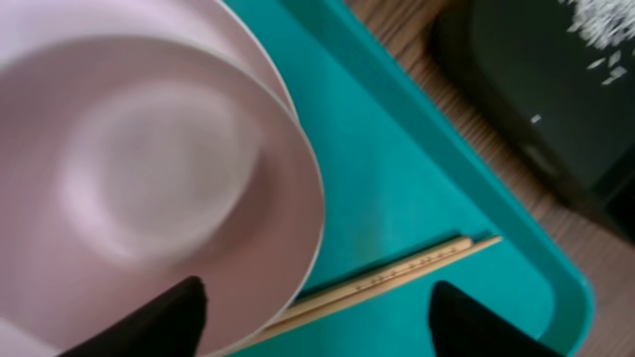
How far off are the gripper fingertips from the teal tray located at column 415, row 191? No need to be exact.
4 in
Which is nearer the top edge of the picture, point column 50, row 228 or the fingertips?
point column 50, row 228
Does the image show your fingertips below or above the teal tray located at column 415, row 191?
below
